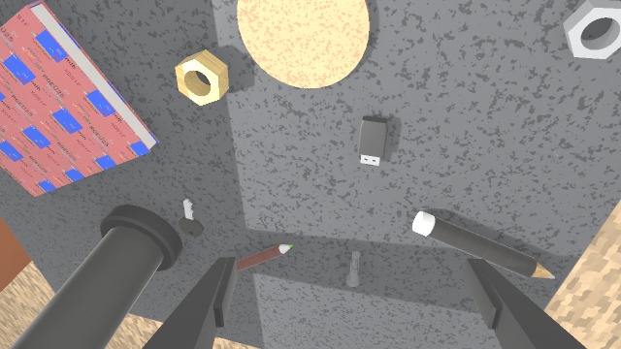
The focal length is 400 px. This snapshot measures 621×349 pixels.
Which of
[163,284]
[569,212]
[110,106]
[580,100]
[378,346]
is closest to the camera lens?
[580,100]

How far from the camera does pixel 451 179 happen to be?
0.303 metres

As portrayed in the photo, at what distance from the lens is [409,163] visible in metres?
0.303

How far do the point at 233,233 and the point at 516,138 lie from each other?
27.5 centimetres

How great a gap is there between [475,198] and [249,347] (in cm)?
267.4

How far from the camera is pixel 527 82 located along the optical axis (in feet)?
0.800

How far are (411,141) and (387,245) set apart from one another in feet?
0.385

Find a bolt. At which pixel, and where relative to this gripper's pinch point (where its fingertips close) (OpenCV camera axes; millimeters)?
(354, 269), offset (31, 66, 277)

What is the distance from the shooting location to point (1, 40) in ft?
1.022

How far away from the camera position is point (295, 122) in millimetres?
307

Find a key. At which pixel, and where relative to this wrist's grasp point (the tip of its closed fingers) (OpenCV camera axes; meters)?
[190, 222], offset (-0.135, 0.025, 0.308)

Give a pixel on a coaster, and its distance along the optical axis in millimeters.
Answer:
[305, 38], 258 millimeters

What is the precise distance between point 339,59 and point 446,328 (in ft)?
1.024

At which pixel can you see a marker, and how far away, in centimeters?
(478, 246), 31.8 centimeters

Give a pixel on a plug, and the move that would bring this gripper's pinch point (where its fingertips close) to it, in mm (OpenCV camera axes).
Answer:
(373, 140), offset (34, -50, 180)

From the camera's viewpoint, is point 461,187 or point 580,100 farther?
point 461,187

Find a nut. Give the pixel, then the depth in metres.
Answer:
(586,16), 0.202 metres

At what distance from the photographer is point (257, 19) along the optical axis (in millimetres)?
259

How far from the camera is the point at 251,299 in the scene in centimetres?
49.0

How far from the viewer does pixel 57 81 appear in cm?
32.4

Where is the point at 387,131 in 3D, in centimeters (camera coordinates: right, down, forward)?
(5.4, -3.0, 28.3)

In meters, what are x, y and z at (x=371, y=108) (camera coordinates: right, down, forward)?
(0.042, -0.046, 0.282)

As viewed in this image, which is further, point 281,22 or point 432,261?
point 432,261
